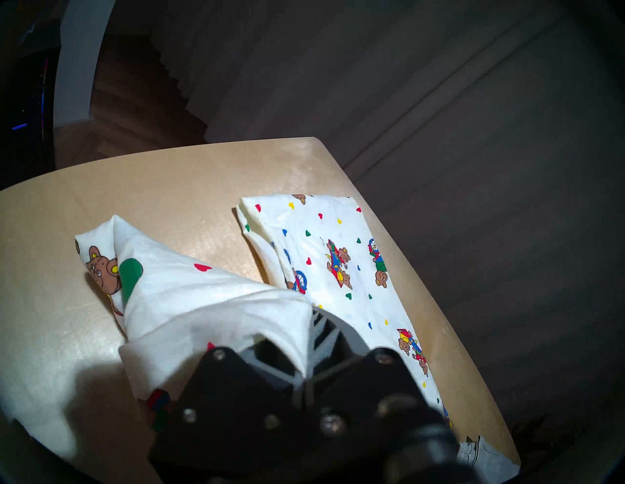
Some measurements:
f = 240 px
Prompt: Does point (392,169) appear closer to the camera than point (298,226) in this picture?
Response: no

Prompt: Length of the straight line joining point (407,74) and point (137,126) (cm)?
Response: 129

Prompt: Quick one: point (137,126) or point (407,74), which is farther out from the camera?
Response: point (137,126)

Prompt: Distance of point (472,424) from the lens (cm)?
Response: 38

